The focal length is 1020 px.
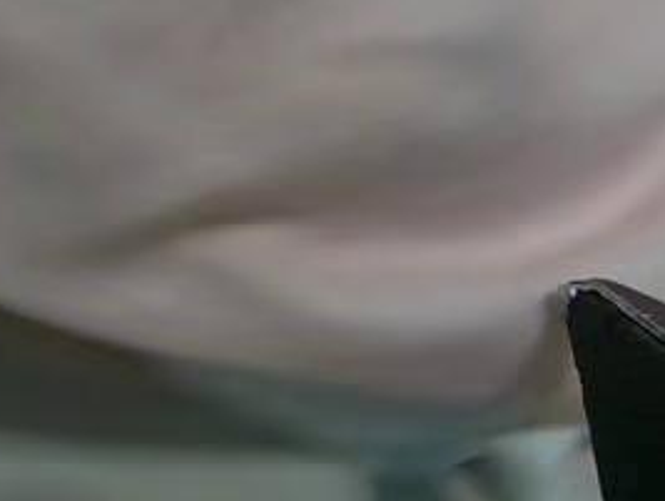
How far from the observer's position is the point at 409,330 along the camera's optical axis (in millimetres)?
113

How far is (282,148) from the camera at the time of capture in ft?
0.332

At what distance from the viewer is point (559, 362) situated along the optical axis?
0.120m

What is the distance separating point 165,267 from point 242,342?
0.48 inches

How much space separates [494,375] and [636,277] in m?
0.026

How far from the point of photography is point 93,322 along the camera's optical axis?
0.324ft

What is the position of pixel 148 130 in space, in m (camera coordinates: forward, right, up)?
(0.093, -0.017, 0.011)

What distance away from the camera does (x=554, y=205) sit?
12.3 centimetres

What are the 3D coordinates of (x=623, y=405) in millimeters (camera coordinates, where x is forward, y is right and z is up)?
(104, 28, -15)

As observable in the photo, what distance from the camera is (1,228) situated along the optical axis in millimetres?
90

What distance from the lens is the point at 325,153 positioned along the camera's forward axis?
0.341 ft

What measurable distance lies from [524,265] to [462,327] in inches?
0.48

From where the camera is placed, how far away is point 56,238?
0.305 feet

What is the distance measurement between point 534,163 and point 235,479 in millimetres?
56

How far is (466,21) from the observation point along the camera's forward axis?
10.6 centimetres

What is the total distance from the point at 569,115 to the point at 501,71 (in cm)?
1.3

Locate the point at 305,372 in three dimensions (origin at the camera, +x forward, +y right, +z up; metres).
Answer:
(0.112, -0.003, -0.013)
